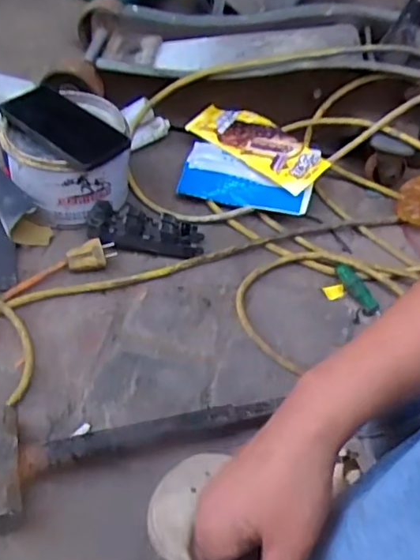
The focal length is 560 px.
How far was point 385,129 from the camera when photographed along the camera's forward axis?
2.484 ft

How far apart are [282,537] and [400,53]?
65.1cm

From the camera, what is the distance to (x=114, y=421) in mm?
539

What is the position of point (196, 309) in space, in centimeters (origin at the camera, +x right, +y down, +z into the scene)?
(-1.6, 3.3, 63.8)

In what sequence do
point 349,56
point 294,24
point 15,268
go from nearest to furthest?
point 15,268
point 349,56
point 294,24

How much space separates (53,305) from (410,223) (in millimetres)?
478

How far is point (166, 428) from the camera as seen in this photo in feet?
1.669

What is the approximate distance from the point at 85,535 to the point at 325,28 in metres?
0.749

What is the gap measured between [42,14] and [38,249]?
0.611 meters

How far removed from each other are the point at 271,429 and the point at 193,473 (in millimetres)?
131

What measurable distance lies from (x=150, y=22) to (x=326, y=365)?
0.781 m

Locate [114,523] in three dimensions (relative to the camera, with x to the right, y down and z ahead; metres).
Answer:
(-0.081, 0.206, 0.477)

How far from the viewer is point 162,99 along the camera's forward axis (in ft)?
2.570

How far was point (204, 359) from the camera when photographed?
0.591 metres

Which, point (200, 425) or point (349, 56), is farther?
point (349, 56)

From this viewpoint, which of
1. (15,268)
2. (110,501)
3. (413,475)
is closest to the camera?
(413,475)

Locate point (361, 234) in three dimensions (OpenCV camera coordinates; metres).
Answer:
(0.197, -0.059, 0.735)

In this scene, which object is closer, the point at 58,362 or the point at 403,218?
the point at 58,362

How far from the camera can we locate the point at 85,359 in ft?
1.895

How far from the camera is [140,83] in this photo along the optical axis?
0.818 m

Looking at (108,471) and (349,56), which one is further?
(349,56)

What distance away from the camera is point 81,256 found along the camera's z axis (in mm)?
642

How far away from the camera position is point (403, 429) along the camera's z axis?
1.238 feet
